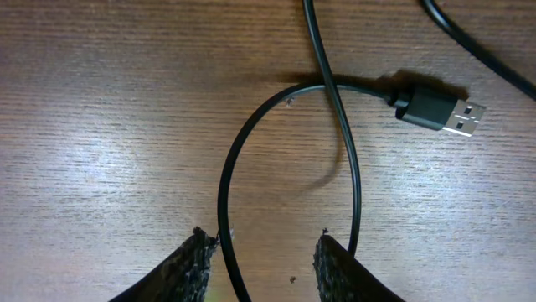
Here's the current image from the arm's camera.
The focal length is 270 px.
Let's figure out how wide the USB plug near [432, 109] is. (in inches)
0.6in
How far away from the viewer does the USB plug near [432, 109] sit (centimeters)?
10.5cm
